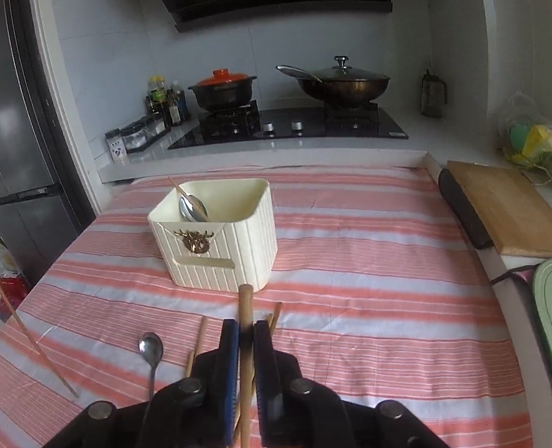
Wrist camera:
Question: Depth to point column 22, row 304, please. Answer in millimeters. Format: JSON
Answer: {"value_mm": 423}

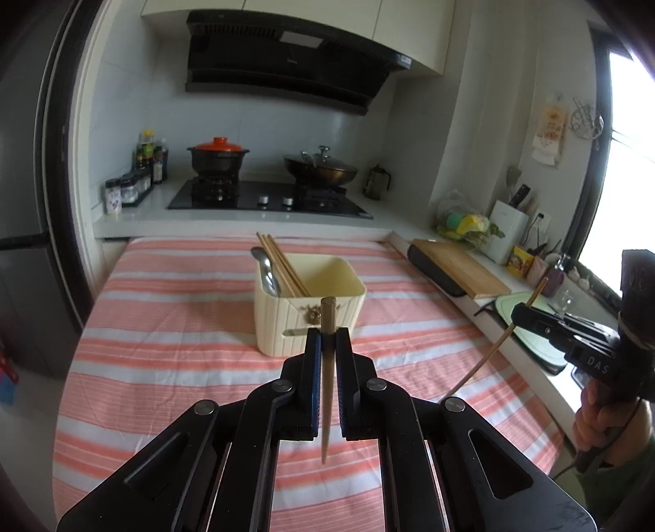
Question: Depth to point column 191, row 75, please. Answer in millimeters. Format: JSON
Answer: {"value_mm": 722}

